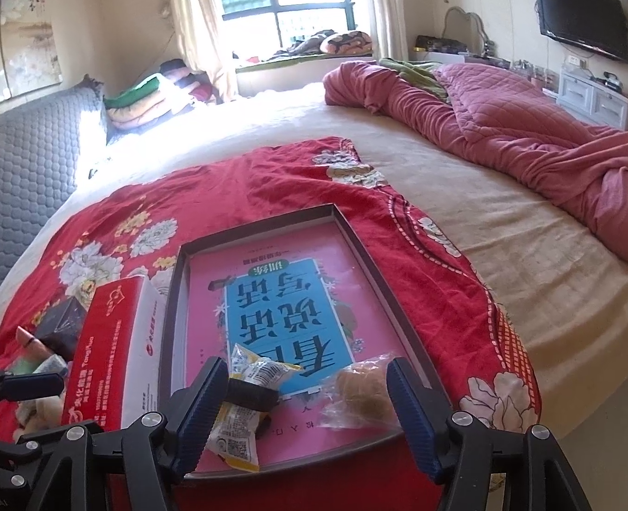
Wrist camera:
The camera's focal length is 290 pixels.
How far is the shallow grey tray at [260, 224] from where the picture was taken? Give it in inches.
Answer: I'd say 15.3in.
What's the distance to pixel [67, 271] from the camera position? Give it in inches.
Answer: It's roughly 17.6in from the lens.
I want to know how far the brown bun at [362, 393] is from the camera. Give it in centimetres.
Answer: It's about 17.8cm away.
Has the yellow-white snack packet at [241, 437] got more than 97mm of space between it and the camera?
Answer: yep
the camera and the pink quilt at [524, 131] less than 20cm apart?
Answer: nope
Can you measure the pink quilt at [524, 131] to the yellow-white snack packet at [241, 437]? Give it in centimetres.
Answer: Best guess: 74.9cm.
